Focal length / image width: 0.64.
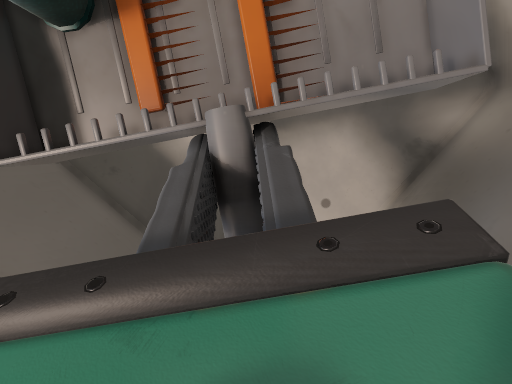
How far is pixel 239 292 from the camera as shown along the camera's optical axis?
62mm

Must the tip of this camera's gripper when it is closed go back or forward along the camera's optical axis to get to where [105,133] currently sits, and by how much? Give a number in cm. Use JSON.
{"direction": "forward", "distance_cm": 2.0}

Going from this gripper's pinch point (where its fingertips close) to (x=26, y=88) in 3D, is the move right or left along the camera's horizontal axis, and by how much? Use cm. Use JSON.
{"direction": "left", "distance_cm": 12.8}

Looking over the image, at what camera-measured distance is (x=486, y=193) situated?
0.286m

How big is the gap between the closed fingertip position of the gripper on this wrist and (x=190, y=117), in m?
0.040

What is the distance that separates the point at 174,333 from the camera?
0.184ft

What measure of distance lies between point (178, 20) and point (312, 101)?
100 millimetres

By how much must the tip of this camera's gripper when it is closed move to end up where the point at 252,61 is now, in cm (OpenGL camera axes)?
(0.9, 5.0, -0.6)

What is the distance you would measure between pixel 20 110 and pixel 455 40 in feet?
0.786

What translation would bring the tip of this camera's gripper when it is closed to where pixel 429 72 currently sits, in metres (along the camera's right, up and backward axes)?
(0.111, 0.045, -0.010)

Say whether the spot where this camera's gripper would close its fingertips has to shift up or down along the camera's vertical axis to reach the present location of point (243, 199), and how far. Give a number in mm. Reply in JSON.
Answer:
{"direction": "down", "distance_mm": 27}

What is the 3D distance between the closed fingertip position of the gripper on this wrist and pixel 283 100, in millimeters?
43

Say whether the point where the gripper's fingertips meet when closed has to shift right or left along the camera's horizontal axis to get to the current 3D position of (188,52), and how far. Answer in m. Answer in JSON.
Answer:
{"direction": "left", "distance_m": 0.029}

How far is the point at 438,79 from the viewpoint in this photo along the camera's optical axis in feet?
0.498

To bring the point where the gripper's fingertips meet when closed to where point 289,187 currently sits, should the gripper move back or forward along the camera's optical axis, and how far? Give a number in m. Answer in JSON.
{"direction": "back", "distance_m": 0.071}

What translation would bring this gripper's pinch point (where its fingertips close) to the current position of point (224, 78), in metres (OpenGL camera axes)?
(-0.008, 0.043, -0.012)

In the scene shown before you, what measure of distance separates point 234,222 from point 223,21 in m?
0.119

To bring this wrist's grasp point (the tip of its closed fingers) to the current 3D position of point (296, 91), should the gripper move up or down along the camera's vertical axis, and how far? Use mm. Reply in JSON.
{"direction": "up", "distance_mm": 35}

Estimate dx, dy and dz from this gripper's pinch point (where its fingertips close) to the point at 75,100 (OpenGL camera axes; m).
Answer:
(-0.098, 0.031, -0.017)

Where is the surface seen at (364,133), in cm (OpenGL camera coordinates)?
(13.6, 7.3, -41.8)
